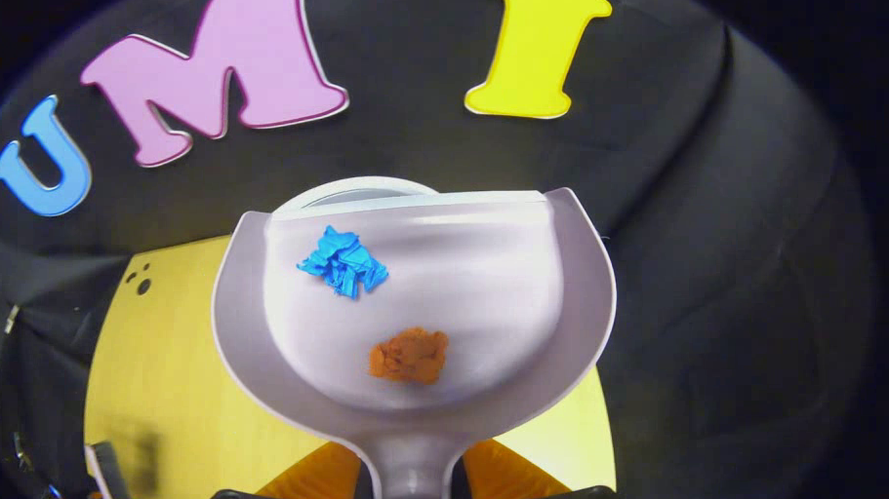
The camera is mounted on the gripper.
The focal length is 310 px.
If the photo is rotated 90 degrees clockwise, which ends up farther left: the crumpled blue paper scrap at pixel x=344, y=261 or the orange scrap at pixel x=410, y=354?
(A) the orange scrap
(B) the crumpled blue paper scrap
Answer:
(A)
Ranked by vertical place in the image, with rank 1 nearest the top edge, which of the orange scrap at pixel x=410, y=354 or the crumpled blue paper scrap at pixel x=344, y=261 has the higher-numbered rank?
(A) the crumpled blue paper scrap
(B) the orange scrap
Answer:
(B)
